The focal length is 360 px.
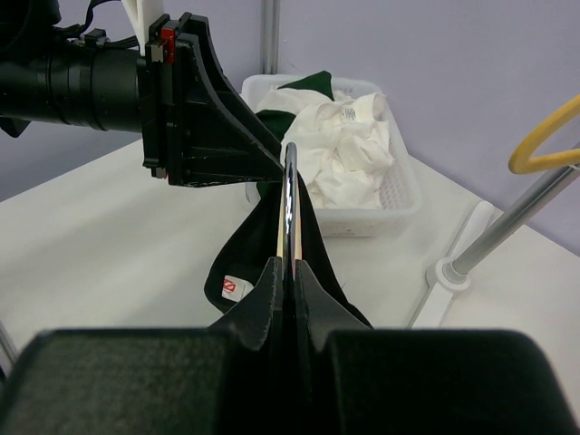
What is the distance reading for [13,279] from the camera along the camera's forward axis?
1.568ft

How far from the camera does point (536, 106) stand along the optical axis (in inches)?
20.61

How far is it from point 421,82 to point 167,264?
52.9 centimetres

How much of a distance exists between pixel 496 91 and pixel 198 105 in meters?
0.514

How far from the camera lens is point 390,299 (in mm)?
513

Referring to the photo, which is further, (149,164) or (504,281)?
(504,281)

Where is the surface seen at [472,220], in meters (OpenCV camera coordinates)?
(0.303, -0.001, 0.597)

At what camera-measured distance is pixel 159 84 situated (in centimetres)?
21.5

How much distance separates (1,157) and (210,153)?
52.1 centimetres

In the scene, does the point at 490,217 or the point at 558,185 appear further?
the point at 490,217

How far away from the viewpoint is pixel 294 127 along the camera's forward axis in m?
0.557

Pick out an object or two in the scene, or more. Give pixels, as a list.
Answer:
- hook (290, 195)

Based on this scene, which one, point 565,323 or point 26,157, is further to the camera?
point 26,157

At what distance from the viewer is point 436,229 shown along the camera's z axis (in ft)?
1.987

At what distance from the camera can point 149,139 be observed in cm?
23.2

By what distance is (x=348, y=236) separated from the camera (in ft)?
1.872

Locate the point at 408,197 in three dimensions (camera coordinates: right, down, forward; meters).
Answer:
(0.166, -0.035, 0.515)

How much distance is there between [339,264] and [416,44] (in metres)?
0.396
